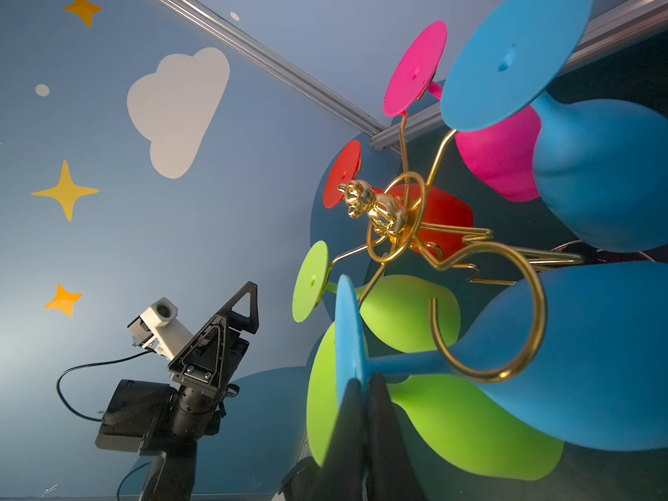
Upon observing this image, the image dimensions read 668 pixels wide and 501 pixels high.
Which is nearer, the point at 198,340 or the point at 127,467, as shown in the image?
the point at 198,340

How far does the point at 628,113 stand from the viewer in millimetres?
136

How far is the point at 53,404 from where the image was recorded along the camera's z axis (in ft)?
2.165

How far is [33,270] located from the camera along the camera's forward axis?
0.621 meters

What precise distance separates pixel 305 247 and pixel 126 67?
0.552 metres

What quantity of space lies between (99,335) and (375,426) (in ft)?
2.630

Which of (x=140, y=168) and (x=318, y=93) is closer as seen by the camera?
(x=140, y=168)

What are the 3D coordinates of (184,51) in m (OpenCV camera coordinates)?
(-0.345, -0.437, 0.660)

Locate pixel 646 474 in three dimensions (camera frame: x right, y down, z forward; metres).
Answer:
(0.283, 0.190, 0.245)

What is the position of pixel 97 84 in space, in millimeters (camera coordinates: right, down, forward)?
(-493, -328, 616)

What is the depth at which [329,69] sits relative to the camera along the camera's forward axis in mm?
662

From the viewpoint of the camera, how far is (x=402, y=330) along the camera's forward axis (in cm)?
29.5

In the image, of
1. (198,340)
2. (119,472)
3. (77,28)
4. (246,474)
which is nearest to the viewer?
(198,340)

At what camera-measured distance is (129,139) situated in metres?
0.647

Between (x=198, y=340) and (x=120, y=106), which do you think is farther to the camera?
(x=120, y=106)

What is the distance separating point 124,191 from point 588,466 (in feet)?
2.869

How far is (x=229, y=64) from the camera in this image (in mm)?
694

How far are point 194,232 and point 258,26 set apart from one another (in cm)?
46.8

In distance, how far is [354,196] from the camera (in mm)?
186

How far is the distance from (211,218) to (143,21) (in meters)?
0.425

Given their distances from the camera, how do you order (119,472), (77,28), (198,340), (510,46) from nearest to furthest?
1. (510,46)
2. (198,340)
3. (77,28)
4. (119,472)

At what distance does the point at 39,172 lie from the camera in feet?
1.981

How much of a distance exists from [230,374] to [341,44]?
0.604 metres
